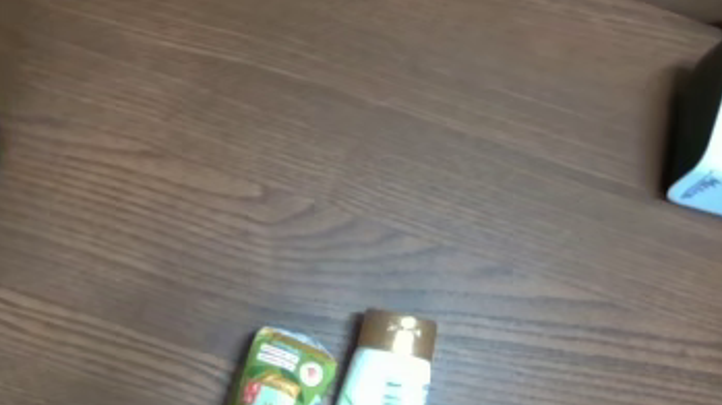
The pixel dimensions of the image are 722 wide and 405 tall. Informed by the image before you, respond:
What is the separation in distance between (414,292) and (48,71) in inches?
11.87

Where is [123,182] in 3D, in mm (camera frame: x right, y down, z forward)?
(-164, -13, 456)

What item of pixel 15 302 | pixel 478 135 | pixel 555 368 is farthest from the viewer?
pixel 478 135

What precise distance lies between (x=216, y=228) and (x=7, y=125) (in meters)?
0.161

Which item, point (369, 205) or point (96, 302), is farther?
point (369, 205)

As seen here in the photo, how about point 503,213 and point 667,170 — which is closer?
point 503,213

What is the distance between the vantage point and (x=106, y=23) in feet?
1.605

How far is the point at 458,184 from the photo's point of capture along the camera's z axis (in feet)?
1.640

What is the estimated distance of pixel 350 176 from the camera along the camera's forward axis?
487 mm

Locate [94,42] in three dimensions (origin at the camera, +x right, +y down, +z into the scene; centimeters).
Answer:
(-19.2, -11.5, 48.3)

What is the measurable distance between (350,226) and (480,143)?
120 millimetres

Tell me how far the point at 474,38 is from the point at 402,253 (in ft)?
0.603

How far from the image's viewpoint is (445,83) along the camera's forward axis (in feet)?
1.717

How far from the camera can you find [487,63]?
1.756 ft

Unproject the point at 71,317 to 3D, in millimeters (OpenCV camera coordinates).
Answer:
(-189, 75, 422)

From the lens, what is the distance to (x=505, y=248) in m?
0.491

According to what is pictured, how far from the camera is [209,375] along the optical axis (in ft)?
1.401

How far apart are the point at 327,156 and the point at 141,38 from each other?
0.526 feet

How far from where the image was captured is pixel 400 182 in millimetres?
492

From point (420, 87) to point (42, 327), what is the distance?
317 millimetres

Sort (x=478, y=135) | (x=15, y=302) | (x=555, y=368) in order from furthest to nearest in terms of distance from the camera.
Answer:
(x=478, y=135)
(x=555, y=368)
(x=15, y=302)

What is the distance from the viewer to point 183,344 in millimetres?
430

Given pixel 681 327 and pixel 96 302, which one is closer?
pixel 96 302
